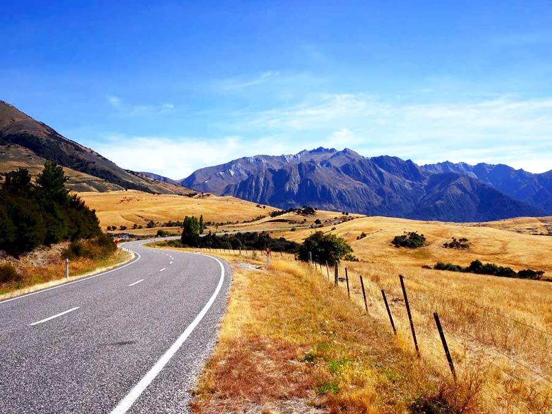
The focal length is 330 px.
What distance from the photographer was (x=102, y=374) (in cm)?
551

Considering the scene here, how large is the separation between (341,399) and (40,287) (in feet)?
53.7

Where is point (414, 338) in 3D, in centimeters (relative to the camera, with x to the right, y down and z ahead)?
(309, 293, 745)

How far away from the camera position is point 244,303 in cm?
1129

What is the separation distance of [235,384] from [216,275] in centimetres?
1516

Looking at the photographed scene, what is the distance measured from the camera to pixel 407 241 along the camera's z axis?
73000mm

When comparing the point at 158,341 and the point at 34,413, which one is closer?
the point at 34,413

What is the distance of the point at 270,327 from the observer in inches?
333

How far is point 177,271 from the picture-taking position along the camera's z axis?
71.6 feet

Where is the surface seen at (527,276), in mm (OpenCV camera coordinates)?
(31926, 8810, 42375)

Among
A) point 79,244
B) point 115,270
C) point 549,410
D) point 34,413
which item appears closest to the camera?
point 34,413

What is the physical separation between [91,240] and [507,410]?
37129mm

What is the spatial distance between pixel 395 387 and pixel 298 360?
1750 mm

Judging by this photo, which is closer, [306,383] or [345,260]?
[306,383]

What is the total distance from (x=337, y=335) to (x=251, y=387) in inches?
135

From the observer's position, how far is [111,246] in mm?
36938

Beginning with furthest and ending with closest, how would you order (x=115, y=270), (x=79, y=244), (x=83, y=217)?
(x=83, y=217) → (x=79, y=244) → (x=115, y=270)

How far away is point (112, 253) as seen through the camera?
35.6m

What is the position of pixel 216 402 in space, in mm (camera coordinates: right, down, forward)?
(-838, 2733, 4672)

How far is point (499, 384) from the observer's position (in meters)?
6.21

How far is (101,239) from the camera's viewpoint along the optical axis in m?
36.1

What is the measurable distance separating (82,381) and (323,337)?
4.80 meters

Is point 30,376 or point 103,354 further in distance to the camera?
point 103,354
